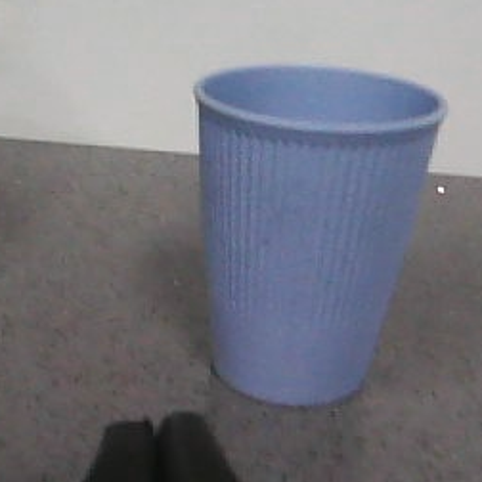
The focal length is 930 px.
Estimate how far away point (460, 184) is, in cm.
53.5
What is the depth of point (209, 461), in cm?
9.9
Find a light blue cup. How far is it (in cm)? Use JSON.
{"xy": [316, 234], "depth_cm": 28.8}
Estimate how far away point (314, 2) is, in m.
0.539
